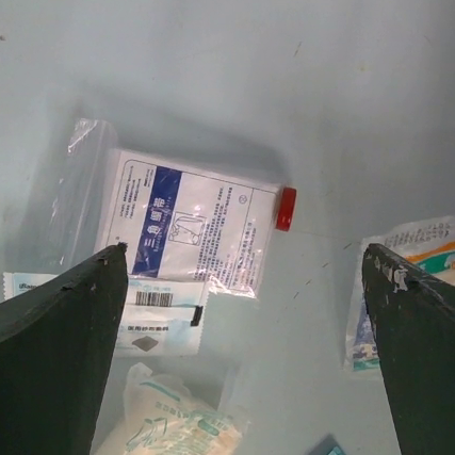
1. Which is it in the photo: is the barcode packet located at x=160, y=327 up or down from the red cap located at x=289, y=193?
down
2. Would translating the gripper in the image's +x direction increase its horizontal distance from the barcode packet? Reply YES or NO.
YES.
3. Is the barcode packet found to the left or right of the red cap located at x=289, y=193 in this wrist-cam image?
left
